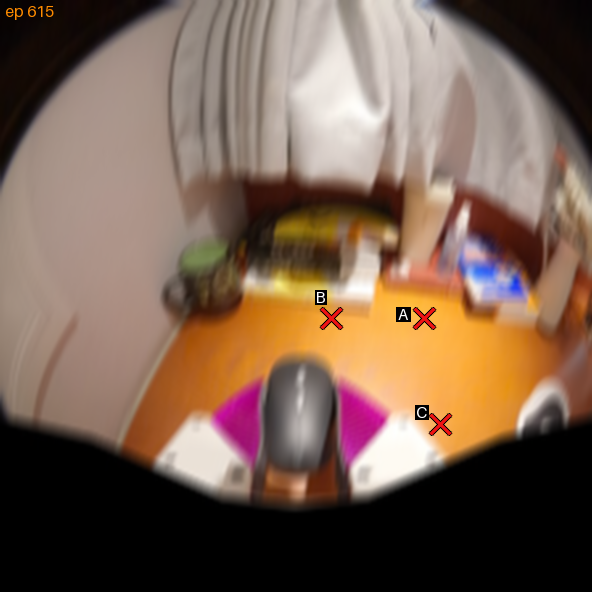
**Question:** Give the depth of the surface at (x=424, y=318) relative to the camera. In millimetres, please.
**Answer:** 327mm.

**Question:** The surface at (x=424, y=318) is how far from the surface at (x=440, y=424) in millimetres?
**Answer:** 174mm.

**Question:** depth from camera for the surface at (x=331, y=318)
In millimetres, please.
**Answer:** 344mm.

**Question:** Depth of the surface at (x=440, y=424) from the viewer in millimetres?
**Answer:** 203mm.

